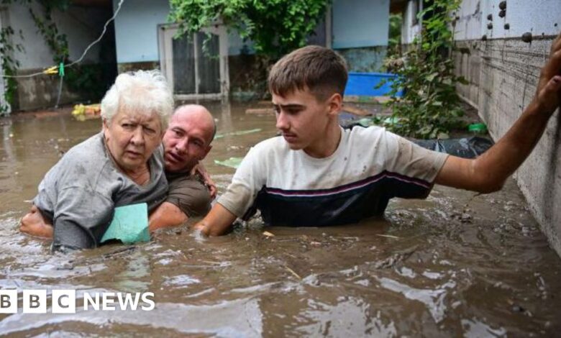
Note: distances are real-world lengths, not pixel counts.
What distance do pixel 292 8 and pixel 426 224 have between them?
10.8 meters

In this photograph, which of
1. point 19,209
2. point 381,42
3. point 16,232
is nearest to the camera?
point 16,232

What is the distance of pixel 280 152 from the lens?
2980 millimetres

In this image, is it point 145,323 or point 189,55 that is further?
point 189,55

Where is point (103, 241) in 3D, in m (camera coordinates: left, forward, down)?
(1.02, 3.08, 0.42)

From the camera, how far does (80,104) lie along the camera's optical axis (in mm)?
14844

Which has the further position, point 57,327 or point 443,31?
point 443,31

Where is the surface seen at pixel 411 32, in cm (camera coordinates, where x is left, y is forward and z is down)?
(-423, 1728, -441)

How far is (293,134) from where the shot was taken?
9.09 feet

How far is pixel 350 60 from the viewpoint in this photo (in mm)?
14875

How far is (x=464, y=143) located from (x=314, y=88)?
252 centimetres

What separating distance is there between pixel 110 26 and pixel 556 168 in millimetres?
17602

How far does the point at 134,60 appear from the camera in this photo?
16.5 metres

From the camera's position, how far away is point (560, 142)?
2.46 m

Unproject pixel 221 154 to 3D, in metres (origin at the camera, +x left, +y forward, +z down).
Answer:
(0.75, 6.80, -0.18)

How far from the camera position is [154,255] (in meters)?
2.83

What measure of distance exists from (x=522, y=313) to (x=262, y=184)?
4.97 feet

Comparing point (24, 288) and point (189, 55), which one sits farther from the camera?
point (189, 55)

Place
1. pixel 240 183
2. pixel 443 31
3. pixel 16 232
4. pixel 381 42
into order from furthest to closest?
pixel 381 42 → pixel 443 31 → pixel 16 232 → pixel 240 183

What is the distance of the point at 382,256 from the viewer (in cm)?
259

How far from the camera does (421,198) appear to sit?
3.04 meters

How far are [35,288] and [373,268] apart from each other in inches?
60.4

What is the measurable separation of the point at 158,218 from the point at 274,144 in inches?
34.5
